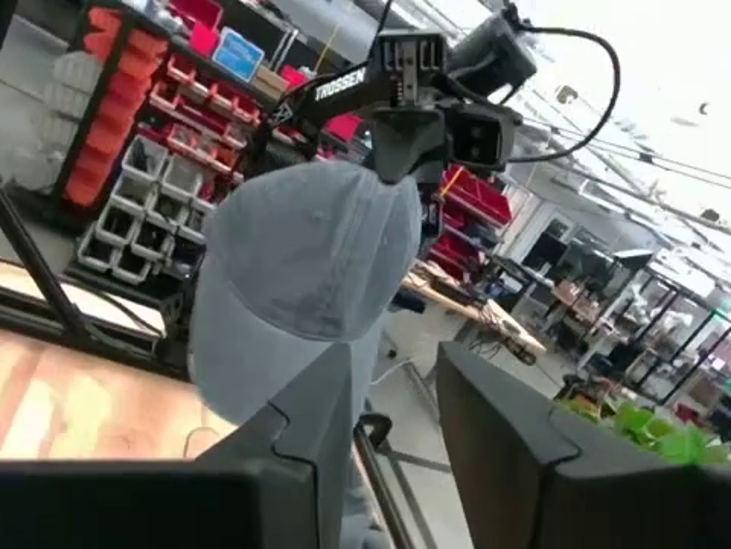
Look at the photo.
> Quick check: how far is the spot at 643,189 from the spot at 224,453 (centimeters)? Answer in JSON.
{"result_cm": 572.7}
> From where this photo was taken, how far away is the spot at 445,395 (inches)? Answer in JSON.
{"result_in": 3.8}
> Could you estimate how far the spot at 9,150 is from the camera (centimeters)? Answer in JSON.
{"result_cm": 279.9}
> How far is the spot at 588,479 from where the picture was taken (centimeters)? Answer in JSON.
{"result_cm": 5.2}
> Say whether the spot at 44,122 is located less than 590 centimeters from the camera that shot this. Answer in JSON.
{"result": true}
